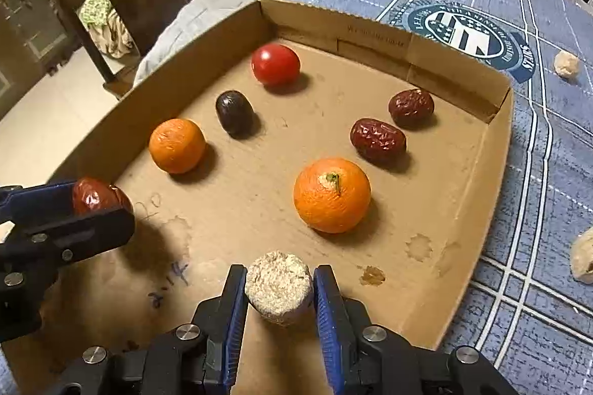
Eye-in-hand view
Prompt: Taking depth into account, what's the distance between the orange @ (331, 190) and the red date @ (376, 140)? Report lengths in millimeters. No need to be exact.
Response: 46 mm.

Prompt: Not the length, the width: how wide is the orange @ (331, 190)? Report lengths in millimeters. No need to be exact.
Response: 34 mm.

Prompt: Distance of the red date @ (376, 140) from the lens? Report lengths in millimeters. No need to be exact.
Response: 152 mm.

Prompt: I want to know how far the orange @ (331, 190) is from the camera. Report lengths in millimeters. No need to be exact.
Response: 127 mm.

